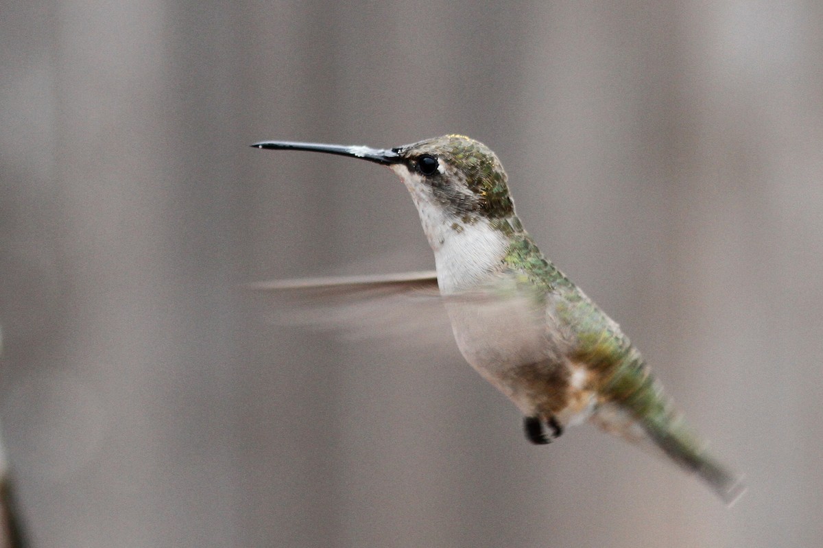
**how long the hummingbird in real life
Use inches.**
My estimate is 3.4in.

